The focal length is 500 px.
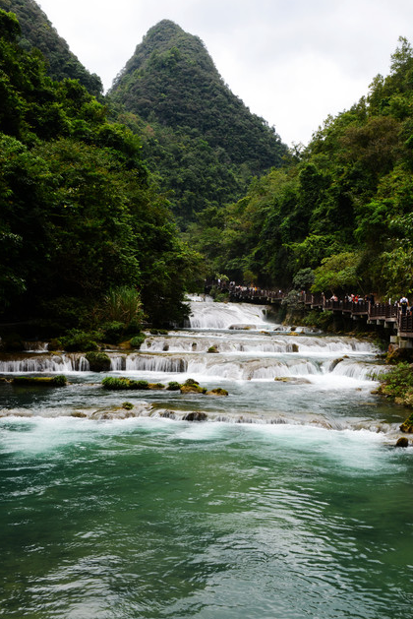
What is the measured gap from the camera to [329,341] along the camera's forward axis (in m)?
25.3

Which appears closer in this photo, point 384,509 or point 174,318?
point 384,509

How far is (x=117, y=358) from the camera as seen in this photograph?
828 inches

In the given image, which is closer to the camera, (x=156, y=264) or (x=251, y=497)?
(x=251, y=497)

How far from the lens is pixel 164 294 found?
1263 inches

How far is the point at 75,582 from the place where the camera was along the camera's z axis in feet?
17.2

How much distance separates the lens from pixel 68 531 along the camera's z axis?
6468mm

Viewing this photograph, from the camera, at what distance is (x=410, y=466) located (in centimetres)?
938

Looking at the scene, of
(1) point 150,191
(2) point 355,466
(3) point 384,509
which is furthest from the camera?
(1) point 150,191

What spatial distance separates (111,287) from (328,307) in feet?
48.7

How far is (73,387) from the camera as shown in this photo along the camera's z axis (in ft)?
55.5

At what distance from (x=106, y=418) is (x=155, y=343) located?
36.0 ft

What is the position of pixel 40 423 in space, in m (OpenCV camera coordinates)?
(-4.02, 2.77, 12.18)

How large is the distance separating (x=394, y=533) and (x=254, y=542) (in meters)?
1.94

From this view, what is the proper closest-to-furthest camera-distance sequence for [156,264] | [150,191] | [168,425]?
[168,425] < [156,264] < [150,191]

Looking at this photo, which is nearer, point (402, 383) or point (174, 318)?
point (402, 383)

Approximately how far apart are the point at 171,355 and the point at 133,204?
16313 mm

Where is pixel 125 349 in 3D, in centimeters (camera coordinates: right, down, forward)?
(-370, 185, 2294)

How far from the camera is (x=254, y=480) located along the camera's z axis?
8.56m

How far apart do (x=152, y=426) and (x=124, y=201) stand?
22.0 metres

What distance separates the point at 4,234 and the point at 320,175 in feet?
121

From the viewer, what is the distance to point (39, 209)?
840 inches

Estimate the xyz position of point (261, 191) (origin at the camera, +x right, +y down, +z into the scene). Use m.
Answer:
(7.95, -17.14, 73.41)
